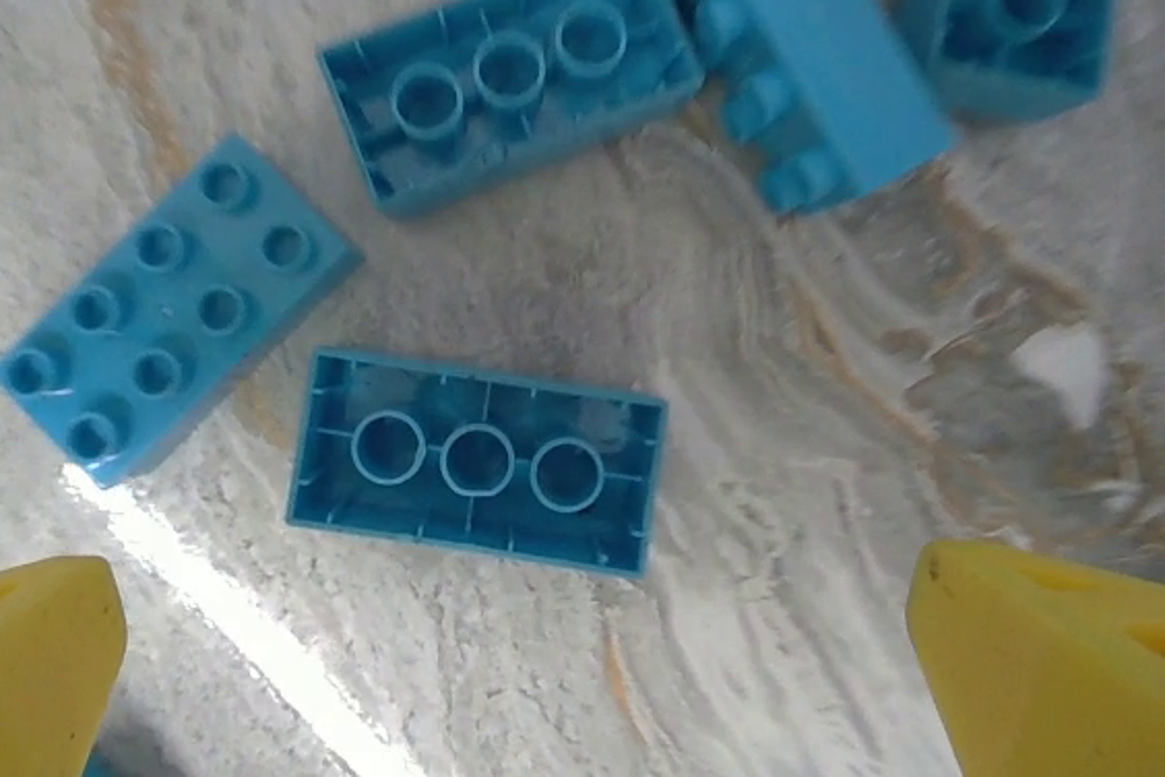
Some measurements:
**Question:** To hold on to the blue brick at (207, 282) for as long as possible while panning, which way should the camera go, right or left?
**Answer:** Left

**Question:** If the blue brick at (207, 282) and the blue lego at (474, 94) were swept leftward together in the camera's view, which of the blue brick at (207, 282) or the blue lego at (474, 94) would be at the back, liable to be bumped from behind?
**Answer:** The blue lego

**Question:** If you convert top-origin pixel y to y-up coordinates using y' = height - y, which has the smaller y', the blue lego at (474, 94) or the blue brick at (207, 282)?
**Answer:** The blue brick

